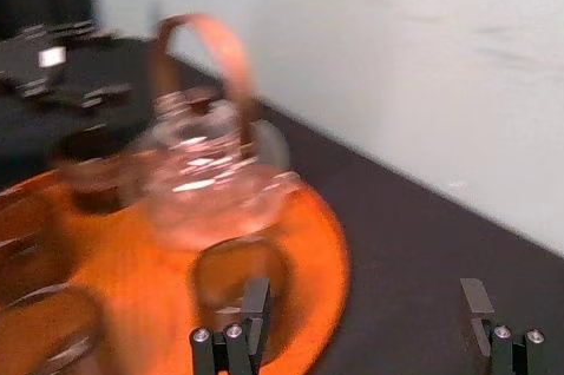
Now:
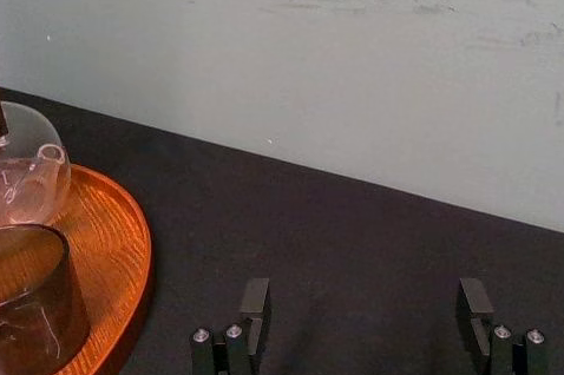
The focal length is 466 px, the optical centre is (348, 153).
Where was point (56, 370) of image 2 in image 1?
[265, 364]
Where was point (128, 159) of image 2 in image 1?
[329, 176]
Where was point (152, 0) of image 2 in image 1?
[375, 39]
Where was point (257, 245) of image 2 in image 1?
[434, 292]
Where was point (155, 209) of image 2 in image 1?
[348, 232]
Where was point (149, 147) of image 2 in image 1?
[348, 168]
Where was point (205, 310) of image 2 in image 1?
[382, 345]
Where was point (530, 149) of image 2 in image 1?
out of view
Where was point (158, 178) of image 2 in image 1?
[353, 201]
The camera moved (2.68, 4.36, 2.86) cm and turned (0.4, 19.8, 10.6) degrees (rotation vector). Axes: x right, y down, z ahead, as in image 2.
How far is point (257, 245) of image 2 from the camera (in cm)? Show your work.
Match in image 1: (434, 292)
Lens distortion: small
With the camera's turn undone = (434, 292) rotated by (-0.4, -19.8, -10.6) degrees = (297, 291)
Disparity in y = 291 - 245 = 46 px
Pixels from centre = 291 - 153 = 138 px
Depth = (focal length * move down - pixels from centre * move ahead) / disparity = (466 * 4.36 - 138 * 2.86) / 46 = (2031.76 - 394.68) / 46 = 1637.08 / 46 = 35.6 cm
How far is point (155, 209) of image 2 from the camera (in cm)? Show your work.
Match in image 1: (348, 232)
Lens distortion: small
With the camera's turn undone = (348, 232) rotated by (-0.4, -19.8, -10.6) degrees = (197, 254)
Disparity in y = 254 - 209 = 45 px
Pixels from centre = 254 - 153 = 101 px
Depth = (focal length * move down - pixels from centre * move ahead) / disparity = (466 * 4.36 - 101 * 2.86) / 45 = (2031.76 - 288.86) / 45 = 1742.9 / 45 = 38.7 cm
